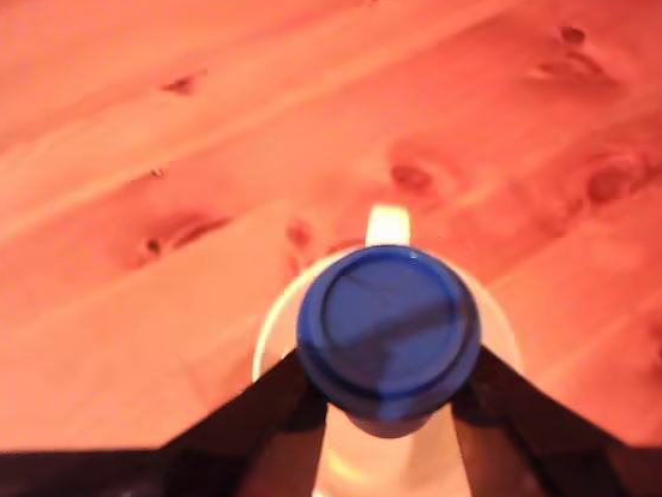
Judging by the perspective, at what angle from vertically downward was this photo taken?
23°
